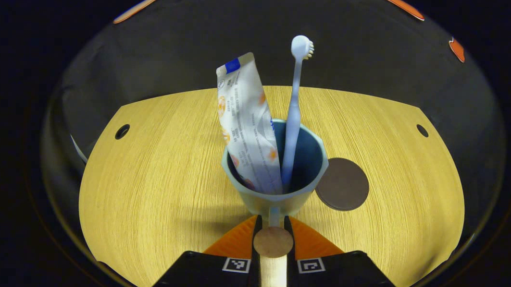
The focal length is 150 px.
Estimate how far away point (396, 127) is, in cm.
28.7
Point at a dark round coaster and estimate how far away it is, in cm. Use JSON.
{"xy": [343, 188], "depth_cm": 20.1}
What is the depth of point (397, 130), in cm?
28.2
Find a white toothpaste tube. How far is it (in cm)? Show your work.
Pixel: (244, 117)
Edges: (222, 132), (271, 121)
Apparent size = √((271 − 222)² + (132 − 121)²) = 50 px
Real size ≈ 3.4 cm
Distance = focal length × real size / apparent size = 150 × 3.4 / 50 = 10.2 cm
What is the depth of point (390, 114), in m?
0.315
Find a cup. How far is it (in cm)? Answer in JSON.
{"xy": [270, 206], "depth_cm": 10.7}
